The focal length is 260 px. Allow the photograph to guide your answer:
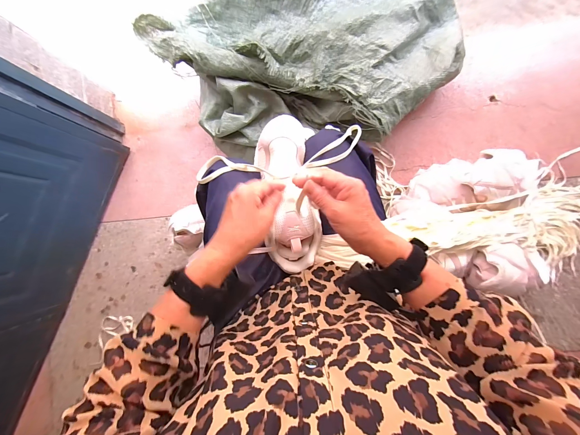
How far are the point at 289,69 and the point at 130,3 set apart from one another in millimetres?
983

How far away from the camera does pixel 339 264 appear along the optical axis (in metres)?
0.400

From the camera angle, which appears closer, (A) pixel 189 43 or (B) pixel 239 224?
(B) pixel 239 224

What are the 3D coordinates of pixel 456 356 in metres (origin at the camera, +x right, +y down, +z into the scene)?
(0.166, 0.139, 0.258)

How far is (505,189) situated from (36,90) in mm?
1227

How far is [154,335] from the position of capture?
253 millimetres

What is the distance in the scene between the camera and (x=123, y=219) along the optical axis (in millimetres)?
953

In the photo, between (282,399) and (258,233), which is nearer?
(282,399)

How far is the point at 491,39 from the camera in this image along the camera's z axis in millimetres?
864

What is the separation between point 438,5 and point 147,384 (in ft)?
3.334

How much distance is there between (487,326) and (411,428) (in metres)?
0.145

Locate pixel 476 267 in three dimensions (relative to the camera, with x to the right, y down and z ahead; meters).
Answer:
(0.501, 0.136, 0.693)

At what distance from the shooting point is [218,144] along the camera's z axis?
819 mm

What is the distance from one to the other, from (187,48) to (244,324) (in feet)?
2.316

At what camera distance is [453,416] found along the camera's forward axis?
0.170 meters

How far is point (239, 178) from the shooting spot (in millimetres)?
444

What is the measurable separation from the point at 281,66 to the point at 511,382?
0.738m

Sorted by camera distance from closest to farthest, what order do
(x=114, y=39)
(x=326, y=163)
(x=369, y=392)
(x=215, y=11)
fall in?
(x=369, y=392), (x=326, y=163), (x=215, y=11), (x=114, y=39)

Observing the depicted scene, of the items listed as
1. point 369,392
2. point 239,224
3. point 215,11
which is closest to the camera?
point 369,392

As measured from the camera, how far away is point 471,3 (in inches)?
35.96

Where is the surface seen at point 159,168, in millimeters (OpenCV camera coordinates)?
(-496, -185, 976)

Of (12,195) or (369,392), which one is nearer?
(369,392)

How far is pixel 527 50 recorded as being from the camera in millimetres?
848
